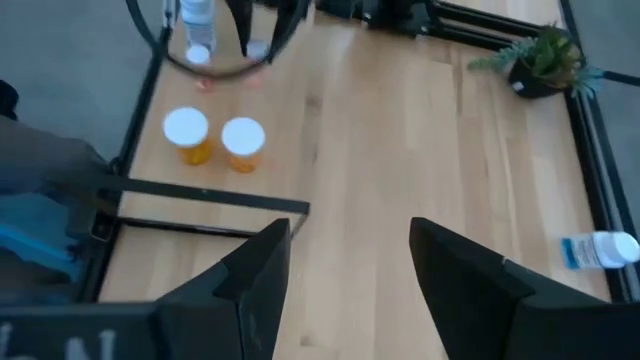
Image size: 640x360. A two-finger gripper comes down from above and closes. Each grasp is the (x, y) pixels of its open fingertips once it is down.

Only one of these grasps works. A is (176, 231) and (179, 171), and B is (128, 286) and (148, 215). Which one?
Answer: A

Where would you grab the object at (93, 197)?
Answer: [[157, 215], [163, 179]]

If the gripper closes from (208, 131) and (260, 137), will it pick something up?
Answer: No

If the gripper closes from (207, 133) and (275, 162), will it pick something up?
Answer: No

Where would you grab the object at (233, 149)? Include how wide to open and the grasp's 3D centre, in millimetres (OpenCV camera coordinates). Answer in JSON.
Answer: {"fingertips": [[212, 166], [273, 132]], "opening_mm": 83, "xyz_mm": [-89, -31, 376]}

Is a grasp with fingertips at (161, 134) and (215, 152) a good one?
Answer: Yes

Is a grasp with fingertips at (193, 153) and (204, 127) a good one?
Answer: No

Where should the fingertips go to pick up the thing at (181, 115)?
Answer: [[160, 148], [219, 130]]

